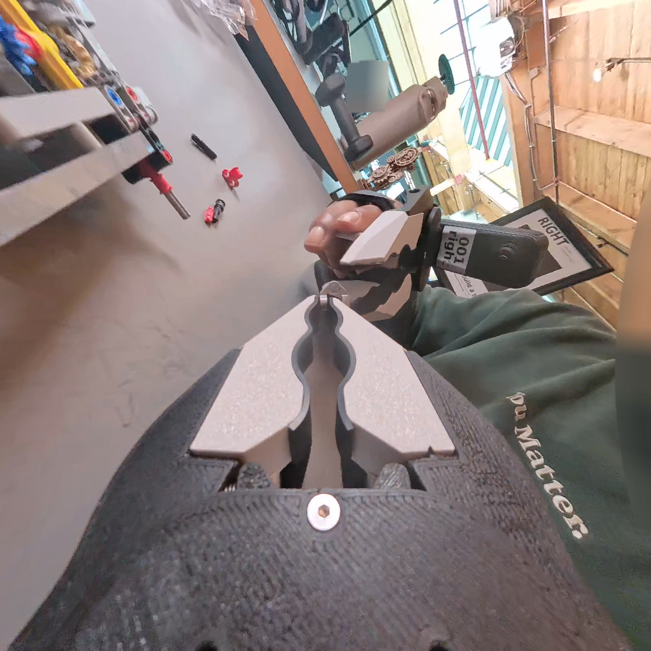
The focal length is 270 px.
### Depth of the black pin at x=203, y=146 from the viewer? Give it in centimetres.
About 22.5cm.

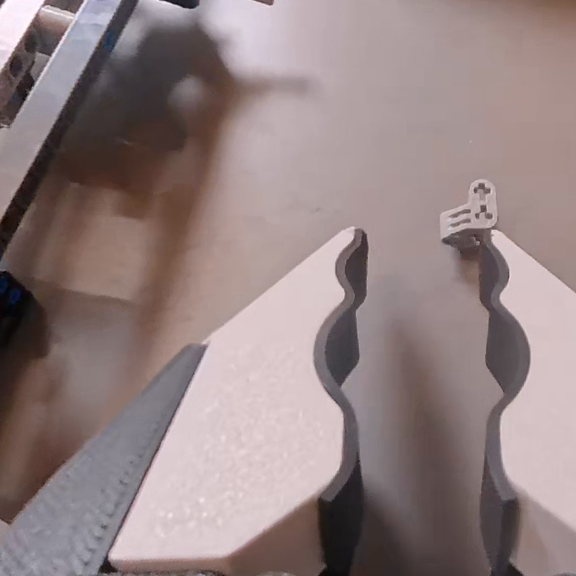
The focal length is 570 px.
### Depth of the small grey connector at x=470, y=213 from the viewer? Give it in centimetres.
About 15.4cm.

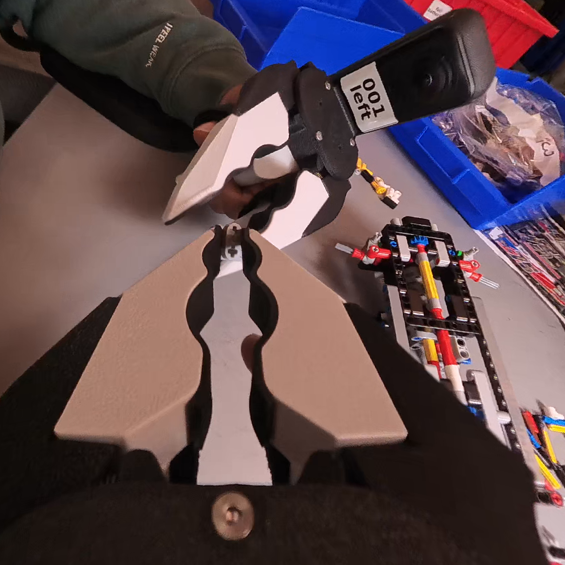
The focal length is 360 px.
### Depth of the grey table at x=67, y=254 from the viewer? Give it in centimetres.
About 21.8cm.

